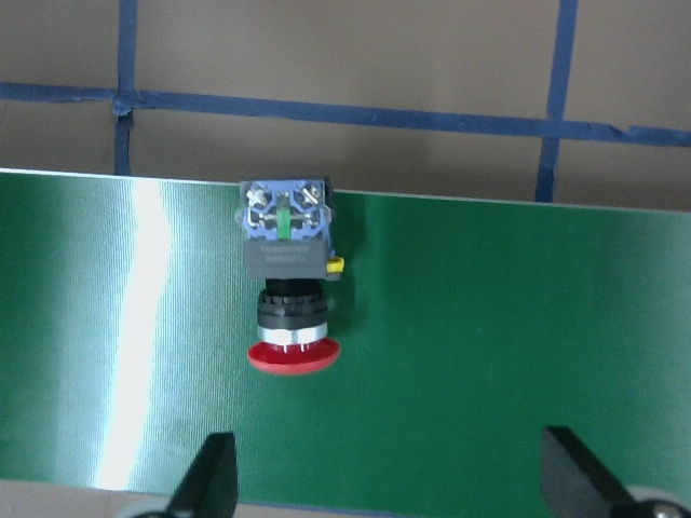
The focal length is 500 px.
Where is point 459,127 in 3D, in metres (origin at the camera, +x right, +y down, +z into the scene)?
(0.063, -0.074, 0.283)

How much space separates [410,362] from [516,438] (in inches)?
2.40

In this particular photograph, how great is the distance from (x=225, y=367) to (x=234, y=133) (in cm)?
13.4

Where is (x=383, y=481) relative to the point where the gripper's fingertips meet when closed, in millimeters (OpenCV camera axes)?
(5, 48, 78)

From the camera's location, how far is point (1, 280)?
0.769ft

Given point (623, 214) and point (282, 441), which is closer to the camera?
point (623, 214)

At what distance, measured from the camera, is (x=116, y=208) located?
0.748 ft

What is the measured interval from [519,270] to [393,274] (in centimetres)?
5.6

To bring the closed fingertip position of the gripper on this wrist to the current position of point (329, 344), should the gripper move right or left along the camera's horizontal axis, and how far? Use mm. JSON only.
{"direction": "left", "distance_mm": 19}

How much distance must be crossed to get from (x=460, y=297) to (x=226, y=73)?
180mm

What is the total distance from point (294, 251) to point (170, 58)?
6.21 inches

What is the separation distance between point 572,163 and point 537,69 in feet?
0.18

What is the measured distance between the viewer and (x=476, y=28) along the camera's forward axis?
276 mm

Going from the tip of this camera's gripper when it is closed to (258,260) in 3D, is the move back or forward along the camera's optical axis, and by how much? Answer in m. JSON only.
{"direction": "forward", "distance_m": 0.047}

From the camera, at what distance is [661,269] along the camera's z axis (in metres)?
0.22

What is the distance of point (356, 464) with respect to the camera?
9.36 inches

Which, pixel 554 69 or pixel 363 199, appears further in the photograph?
pixel 554 69

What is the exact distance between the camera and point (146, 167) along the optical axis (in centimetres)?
29.4

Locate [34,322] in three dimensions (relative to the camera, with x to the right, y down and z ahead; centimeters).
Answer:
(-14.9, 3.0, 23.7)

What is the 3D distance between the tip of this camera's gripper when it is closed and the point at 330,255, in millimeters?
81

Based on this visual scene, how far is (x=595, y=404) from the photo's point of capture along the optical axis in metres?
0.23

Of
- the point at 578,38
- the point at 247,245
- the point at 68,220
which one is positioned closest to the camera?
the point at 247,245

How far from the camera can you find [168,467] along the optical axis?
0.794 ft

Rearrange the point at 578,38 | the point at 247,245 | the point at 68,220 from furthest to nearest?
the point at 578,38
the point at 68,220
the point at 247,245

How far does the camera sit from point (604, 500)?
10.9 centimetres

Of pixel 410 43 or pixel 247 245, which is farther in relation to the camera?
pixel 410 43

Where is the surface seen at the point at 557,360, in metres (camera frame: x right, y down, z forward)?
(0.096, 0.047, 0.229)
